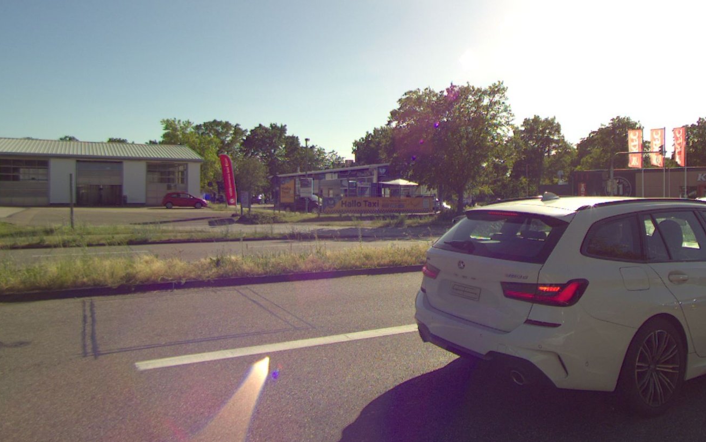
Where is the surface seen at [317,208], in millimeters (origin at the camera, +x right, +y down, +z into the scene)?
(-2212, -788, 34305)

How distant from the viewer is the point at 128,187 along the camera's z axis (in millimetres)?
53322

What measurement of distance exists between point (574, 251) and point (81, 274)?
22.9ft

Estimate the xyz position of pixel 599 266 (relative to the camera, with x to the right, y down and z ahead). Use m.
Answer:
(1.64, 0.29, 3.45)

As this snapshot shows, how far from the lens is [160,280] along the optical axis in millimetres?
8143

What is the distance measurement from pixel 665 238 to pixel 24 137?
209ft

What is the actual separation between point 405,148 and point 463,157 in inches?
139

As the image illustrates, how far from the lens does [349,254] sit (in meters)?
10.0

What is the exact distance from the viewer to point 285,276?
8.94 m

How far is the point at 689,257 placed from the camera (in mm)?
3840

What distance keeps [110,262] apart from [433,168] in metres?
24.5

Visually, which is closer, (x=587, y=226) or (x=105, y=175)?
(x=587, y=226)

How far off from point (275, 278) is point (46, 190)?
1952 inches

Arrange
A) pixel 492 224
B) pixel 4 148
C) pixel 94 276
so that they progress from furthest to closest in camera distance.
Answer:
pixel 4 148 > pixel 94 276 > pixel 492 224

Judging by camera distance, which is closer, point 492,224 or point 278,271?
point 492,224

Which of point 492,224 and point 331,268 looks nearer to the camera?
point 492,224

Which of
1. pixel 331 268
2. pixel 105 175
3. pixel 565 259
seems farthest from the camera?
pixel 105 175

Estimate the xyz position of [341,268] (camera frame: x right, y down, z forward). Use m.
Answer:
(-0.19, 0.81, 9.48)

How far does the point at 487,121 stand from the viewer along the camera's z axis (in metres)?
31.5

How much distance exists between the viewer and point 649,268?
3.62 m

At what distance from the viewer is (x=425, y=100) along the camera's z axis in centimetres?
3191

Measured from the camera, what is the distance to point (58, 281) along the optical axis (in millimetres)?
7756

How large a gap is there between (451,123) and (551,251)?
90.6ft
